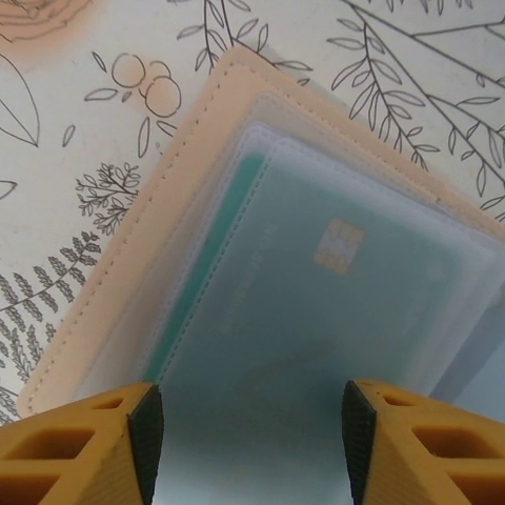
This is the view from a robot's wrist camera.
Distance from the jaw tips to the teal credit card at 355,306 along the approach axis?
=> Approximately 0.015 meters
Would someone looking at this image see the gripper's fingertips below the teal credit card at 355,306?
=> Yes
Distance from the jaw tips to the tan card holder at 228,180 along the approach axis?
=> Approximately 0.030 meters
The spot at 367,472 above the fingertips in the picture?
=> No
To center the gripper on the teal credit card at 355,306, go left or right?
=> Right
